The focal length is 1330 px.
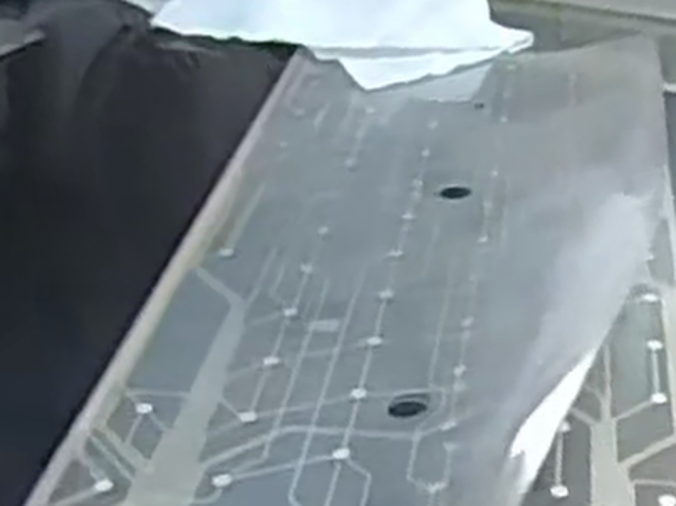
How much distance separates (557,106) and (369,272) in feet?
0.353

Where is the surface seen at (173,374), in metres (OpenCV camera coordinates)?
(-0.031, 0.023, 0.254)

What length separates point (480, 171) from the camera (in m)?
0.331

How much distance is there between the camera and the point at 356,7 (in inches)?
16.43

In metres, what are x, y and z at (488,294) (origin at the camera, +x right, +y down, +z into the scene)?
(0.031, 0.009, 0.276)

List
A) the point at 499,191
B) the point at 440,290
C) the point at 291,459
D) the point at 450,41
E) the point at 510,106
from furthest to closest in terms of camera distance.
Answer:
the point at 450,41
the point at 510,106
the point at 499,191
the point at 440,290
the point at 291,459

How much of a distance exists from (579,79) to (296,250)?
125 mm

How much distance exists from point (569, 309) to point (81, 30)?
26.3 centimetres

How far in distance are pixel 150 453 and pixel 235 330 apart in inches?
1.53

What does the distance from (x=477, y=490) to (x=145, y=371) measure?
0.230 ft

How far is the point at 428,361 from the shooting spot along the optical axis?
25.3 cm

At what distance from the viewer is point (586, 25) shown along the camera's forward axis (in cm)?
44.0

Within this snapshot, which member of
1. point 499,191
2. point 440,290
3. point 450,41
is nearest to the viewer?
point 440,290

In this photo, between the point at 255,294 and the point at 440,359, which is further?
the point at 255,294

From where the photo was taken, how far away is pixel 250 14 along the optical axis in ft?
1.371

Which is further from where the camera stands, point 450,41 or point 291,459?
point 450,41

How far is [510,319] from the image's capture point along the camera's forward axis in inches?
10.54

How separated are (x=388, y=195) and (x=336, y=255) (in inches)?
1.37

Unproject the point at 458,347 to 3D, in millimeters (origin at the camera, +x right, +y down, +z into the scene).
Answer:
(23, 18, 256)

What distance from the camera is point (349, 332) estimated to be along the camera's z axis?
26.6 cm

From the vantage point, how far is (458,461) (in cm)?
22.8

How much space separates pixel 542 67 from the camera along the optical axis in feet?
1.307

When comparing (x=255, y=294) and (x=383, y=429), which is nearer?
(x=383, y=429)
